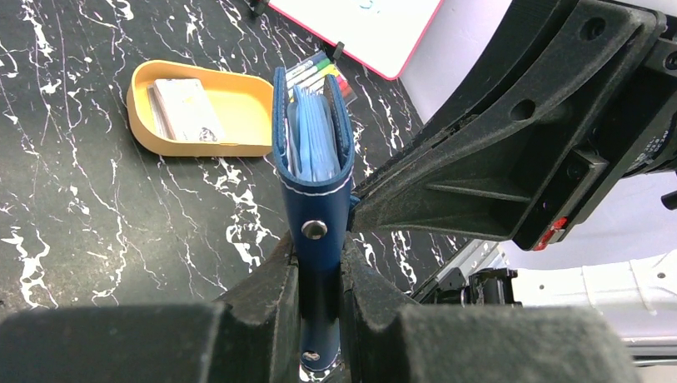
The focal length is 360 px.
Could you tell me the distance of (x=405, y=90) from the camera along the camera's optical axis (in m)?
0.80

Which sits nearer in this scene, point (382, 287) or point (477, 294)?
point (382, 287)

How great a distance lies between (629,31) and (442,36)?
0.70 meters

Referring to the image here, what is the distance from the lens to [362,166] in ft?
2.03

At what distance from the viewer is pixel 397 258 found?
59.4 cm

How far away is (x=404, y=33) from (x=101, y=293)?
63.6 centimetres

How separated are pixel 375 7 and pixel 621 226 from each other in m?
0.59

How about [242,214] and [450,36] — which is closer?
[242,214]

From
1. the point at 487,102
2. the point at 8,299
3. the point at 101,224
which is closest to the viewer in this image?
the point at 487,102

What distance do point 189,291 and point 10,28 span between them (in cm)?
31.7

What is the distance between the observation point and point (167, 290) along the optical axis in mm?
355

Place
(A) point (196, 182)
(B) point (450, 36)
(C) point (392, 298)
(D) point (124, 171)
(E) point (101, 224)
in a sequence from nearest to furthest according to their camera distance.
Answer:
(C) point (392, 298) → (E) point (101, 224) → (D) point (124, 171) → (A) point (196, 182) → (B) point (450, 36)

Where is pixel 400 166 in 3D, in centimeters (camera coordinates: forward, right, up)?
(15.3, 2.6, 1.0)

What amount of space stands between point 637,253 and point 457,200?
0.70 m

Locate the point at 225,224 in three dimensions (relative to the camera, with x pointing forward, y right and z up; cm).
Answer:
(42.0, -13.4, -3.9)

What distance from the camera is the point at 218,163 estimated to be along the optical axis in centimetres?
44.3

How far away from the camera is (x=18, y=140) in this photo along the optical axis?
0.32 m

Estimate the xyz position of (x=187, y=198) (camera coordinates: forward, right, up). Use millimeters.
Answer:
(402, -171, -8)

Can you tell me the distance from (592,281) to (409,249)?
260 millimetres

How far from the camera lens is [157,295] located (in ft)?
1.14

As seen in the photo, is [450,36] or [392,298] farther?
[450,36]

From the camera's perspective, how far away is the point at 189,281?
1.220 feet

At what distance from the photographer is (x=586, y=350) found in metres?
0.03
